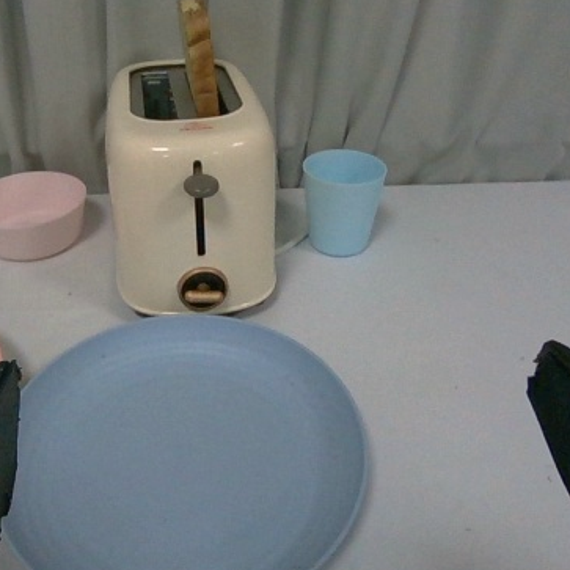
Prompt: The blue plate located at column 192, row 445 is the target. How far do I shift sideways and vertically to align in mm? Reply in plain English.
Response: The horizontal and vertical correction to target the blue plate located at column 192, row 445 is 13 millimeters left and 252 millimeters down.

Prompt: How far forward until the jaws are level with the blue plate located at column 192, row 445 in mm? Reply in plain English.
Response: The fingertips would draw even with the blue plate located at column 192, row 445 after a forward move of 199 millimeters.

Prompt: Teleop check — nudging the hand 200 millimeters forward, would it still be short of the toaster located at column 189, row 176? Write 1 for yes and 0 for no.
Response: 1

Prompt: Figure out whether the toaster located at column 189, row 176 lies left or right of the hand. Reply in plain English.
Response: With respect to the fingers, the toaster located at column 189, row 176 is located on the left.

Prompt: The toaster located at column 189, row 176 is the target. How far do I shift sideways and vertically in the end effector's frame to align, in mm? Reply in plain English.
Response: To line the gripper up with the toaster located at column 189, row 176 in its own frame, it should move 16 millimeters left and 123 millimeters down.

